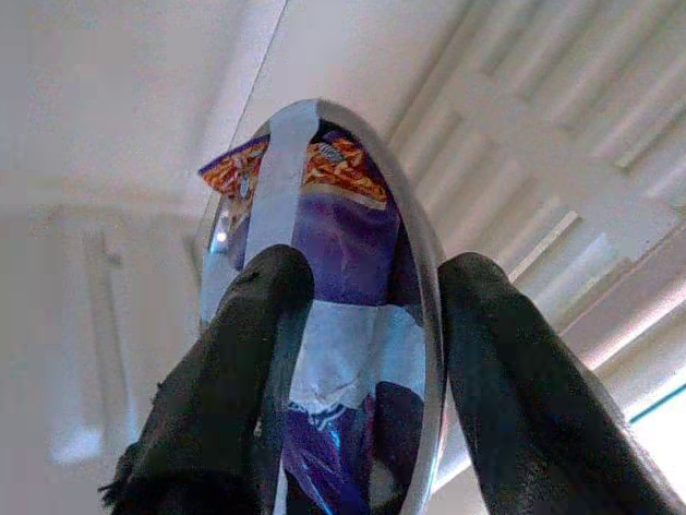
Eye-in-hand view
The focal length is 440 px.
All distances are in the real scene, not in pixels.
1. What's the spatial distance between point (223, 337) and point (605, 251)?
Approximately 19.6 centimetres
2. Find the real distance, not the image one, between point (440, 86) and point (326, 298).
Approximately 20.8 centimetres
3. Give me the direct distance from point (460, 286) to point (565, 18).
Approximately 20.2 centimetres
